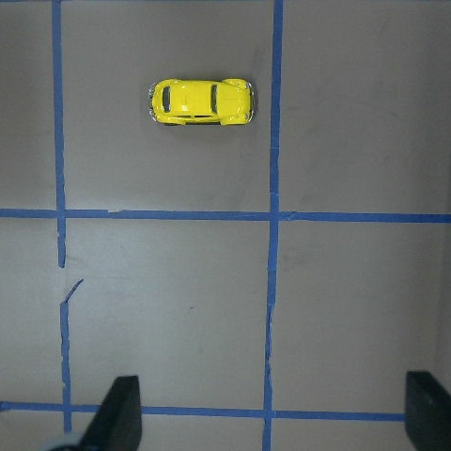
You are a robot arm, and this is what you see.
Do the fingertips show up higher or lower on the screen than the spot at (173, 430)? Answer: Higher.
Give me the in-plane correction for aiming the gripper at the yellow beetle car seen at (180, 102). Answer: 7.2 cm to the left; 15.1 cm up.
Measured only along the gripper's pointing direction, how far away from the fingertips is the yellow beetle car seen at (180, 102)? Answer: Approximately 31.0 cm.
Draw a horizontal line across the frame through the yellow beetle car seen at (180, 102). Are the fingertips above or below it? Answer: Below.
